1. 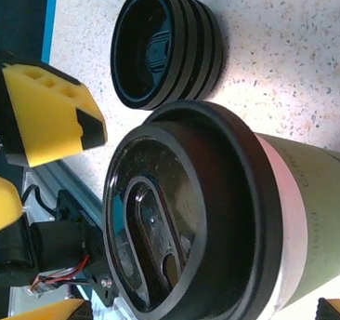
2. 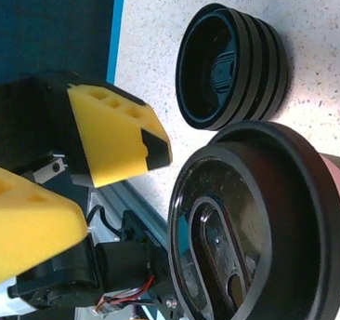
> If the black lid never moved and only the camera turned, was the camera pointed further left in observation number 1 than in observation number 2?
no
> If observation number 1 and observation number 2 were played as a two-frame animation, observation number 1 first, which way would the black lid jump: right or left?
right
